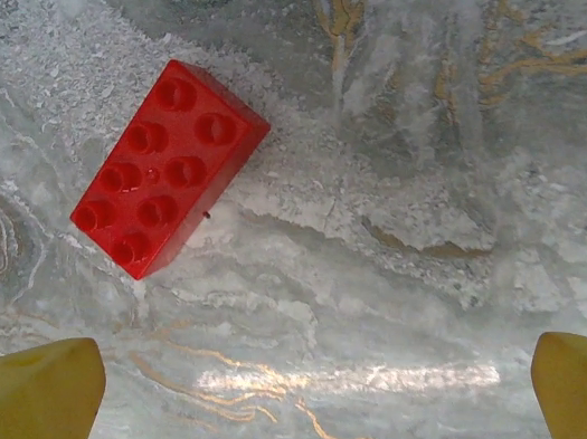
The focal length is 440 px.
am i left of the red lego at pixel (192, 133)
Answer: no
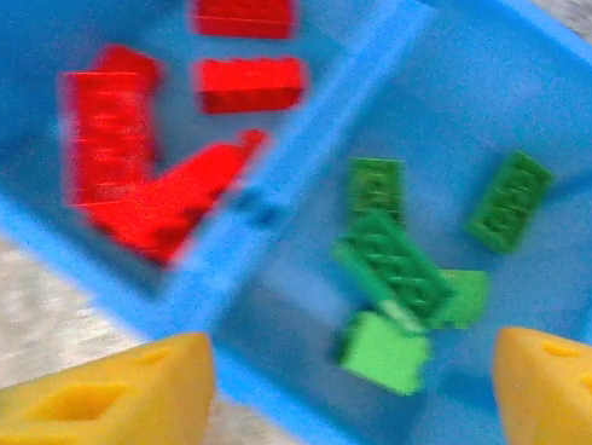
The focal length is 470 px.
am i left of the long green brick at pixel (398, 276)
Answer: yes
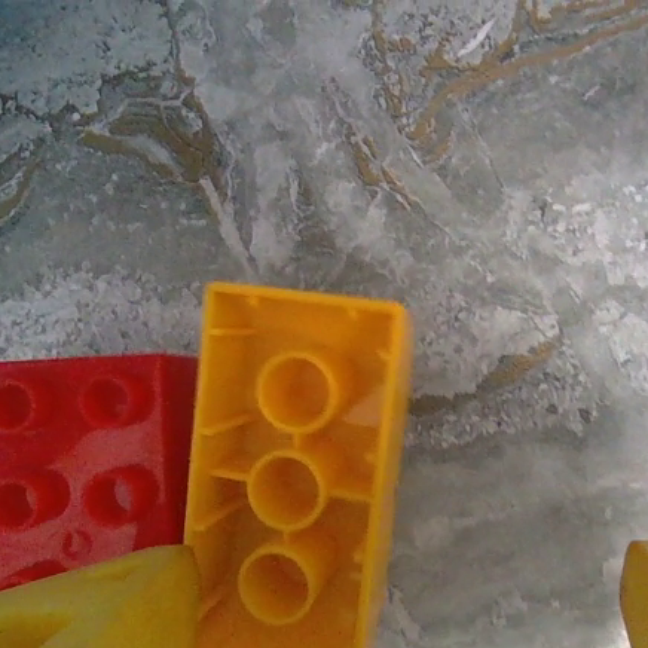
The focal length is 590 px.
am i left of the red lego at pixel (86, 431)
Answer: no
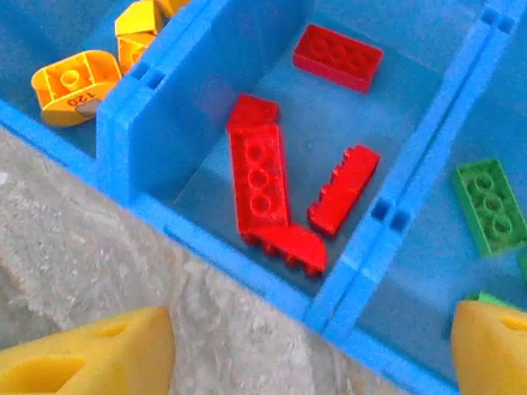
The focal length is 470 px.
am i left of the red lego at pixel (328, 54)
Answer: yes
